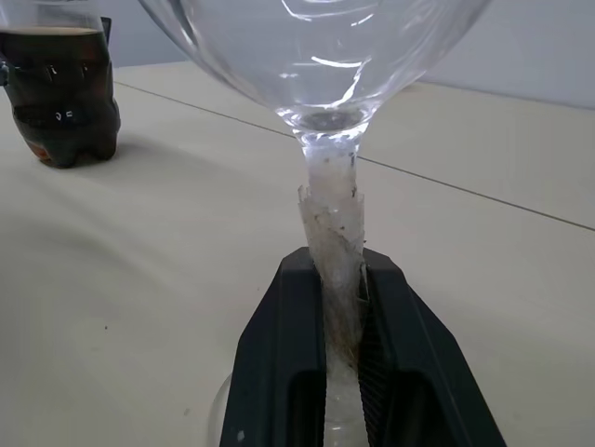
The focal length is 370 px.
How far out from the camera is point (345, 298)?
7.3cm

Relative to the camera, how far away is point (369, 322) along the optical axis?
0.232 feet

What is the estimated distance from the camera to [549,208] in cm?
24.9

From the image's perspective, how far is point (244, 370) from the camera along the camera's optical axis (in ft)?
0.197

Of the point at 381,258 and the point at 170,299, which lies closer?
the point at 381,258

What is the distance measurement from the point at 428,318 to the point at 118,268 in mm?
166

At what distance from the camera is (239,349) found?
6.3cm

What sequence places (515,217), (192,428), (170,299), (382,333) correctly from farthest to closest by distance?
(515,217) → (170,299) → (192,428) → (382,333)

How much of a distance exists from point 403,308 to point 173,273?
0.143 metres

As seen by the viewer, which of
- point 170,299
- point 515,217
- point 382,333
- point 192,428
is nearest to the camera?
point 382,333

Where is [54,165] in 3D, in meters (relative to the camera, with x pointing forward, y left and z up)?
(0.290, 0.190, 0.047)

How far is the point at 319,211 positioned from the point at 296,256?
0.044 feet

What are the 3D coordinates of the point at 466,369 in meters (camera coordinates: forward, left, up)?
(0.062, -0.029, -0.025)

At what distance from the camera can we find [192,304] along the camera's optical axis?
6.54 inches

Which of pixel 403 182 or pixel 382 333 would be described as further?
pixel 403 182

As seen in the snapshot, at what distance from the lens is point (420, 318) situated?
2.63 inches

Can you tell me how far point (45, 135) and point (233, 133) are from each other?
0.158 m

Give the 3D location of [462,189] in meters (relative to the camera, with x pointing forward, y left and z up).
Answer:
(0.272, -0.126, 0.026)

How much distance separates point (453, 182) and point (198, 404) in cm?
23.7

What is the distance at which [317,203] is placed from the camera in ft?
0.243

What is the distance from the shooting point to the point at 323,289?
74 mm

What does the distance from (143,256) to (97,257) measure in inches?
0.97

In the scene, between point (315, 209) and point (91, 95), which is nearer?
point (315, 209)
